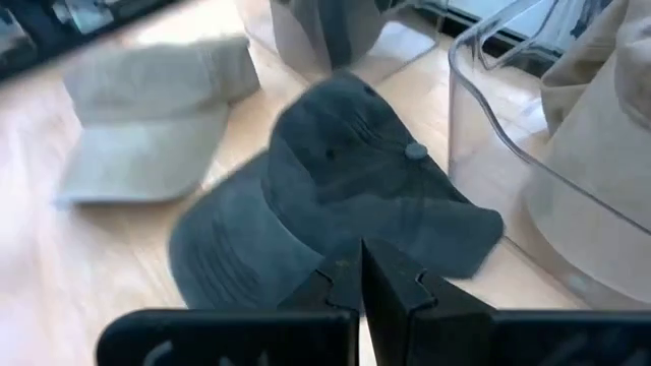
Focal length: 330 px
Which one is deeper in the image, the surface at [361, 165] or the surface at [297, 89]?
The surface at [297, 89]
0.2 meters: is the surface at [251, 125] farther than that from the camera?
Yes
Tell me the distance between the surface at [410, 290] and the surface at [56, 127]. Give it in meters.
Approx. 0.462 meters
In terms of depth, which comes first from the camera: the surface at [399, 132] or the surface at [56, 127]?
The surface at [399, 132]
Camera-to-surface at [412, 252] range, in meters?
Approx. 0.195 meters
Tell me the distance from the viewpoint to the surface at [410, 290]. Give it in meters.
Approx. 0.066 meters
Q: distance between the surface at [361, 165] and the surface at [297, 89], in meters?
Approx. 0.134 meters
